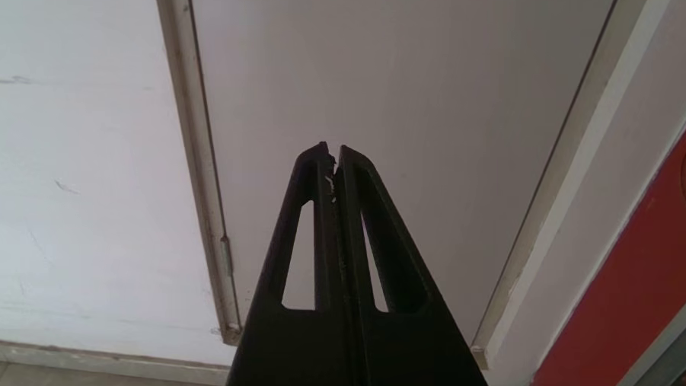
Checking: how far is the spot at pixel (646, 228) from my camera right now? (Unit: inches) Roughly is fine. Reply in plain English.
The spot at pixel (646, 228) is at a depth of 28 inches.
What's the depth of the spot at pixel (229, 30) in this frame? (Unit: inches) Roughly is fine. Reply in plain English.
Seen from the camera, the spot at pixel (229, 30) lies at a depth of 25 inches.
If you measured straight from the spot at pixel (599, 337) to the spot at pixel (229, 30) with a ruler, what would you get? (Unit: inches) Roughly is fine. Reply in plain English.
Going straight from the spot at pixel (599, 337) to the spot at pixel (229, 30) covers 28 inches.
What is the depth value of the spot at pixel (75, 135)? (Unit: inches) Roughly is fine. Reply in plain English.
The z-distance from the camera to the spot at pixel (75, 135) is 28 inches.
